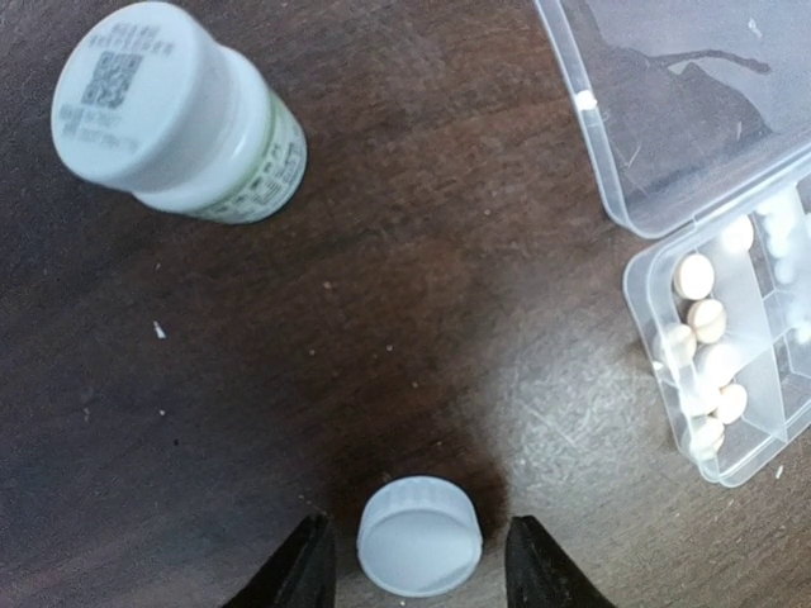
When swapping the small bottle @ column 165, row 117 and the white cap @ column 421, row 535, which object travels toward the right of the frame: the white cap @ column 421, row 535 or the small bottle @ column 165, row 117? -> the small bottle
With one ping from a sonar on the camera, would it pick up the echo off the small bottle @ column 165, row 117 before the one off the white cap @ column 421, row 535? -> yes
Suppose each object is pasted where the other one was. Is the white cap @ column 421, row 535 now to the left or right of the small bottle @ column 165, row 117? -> left
